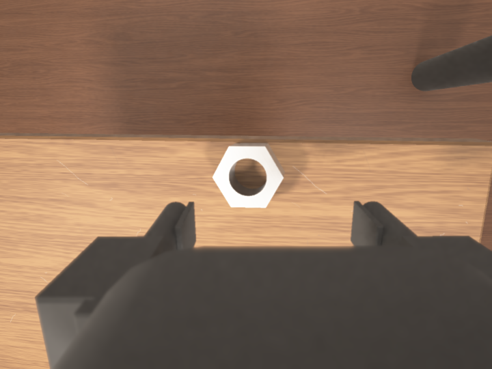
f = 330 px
Question: Which way should the end effector shift to line up with the nut at (242, 193), left or right?
Answer: left

Question: how far ahead of the gripper tips is the nut at (242, 193) along its axis
Answer: 0.062 m

Question: fingertips to pixel (65, 242) under 0.077 m? Write 1 for yes and 0 for no.
Answer: 0

Question: How far are you from pixel (101, 152)? Measure from the fingertips.
Answer: 0.152 m

Question: Q: how far are the fingertips from pixel (27, 197)?
Answer: 0.212 m

